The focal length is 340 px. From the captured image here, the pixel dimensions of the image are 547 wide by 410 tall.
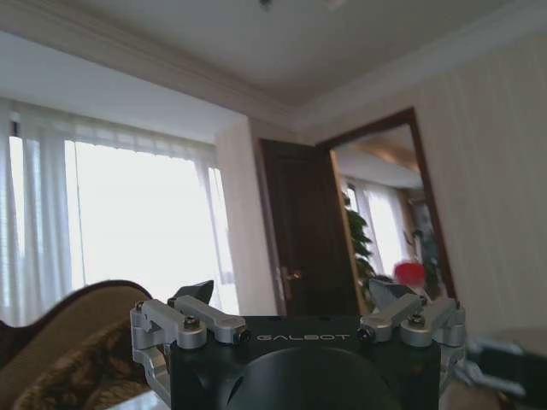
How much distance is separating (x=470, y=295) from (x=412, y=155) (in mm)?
1125

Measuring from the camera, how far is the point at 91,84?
203.6 centimetres

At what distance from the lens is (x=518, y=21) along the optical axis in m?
2.162

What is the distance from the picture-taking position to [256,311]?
2590 mm

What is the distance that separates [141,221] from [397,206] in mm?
2853

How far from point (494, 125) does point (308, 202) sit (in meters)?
1.410

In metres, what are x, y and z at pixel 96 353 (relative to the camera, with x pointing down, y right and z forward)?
(0.665, -0.825, 1.535)

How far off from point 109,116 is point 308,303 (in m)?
2.044

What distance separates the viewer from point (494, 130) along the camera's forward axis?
2.259 m

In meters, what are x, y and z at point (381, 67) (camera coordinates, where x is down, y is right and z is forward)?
(-1.139, 0.857, 2.715)

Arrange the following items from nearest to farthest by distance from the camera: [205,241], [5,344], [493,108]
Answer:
1. [5,344]
2. [493,108]
3. [205,241]

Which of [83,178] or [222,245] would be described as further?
[222,245]

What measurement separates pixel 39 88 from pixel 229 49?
119.2 centimetres

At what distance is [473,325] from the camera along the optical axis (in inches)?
91.14

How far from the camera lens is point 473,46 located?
233.2cm

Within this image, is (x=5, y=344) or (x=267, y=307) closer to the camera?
(x=5, y=344)

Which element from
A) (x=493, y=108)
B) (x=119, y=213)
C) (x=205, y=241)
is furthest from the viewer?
(x=205, y=241)

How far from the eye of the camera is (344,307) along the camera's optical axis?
2.790 m

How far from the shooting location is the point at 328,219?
291.6 cm

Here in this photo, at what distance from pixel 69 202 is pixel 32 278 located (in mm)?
569

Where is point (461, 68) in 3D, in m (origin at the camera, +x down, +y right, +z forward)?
(-0.998, 1.328, 2.387)

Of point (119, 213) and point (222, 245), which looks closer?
point (119, 213)

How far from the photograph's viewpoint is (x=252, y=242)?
2668 millimetres
